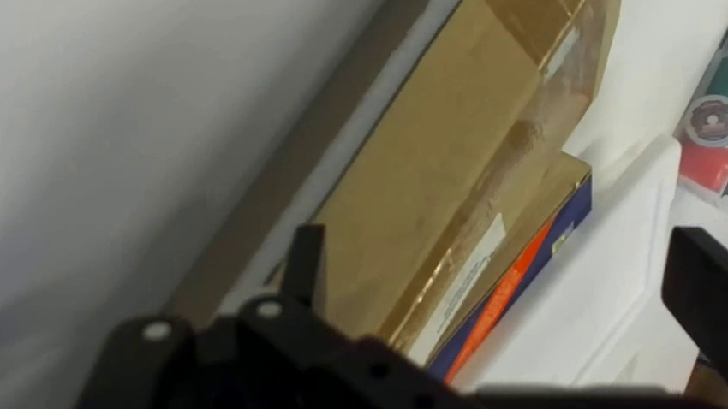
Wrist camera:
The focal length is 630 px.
Q: Length of the straight line joining the spot at 630,62 and the spot at 563,339?
a: 8 inches b: 15 inches
A: a
Q: What's the z-distance of the spot at 542,250 from the camera?
a: 25 inches b: 15 inches
A: b
Q: Let me know the depth of the spot at 392,17.
a: 18 inches b: 10 inches
A: b
Q: Find the distance between the spot at 17,382 and the box located at 435,154.
a: 11 inches b: 6 inches
A: b
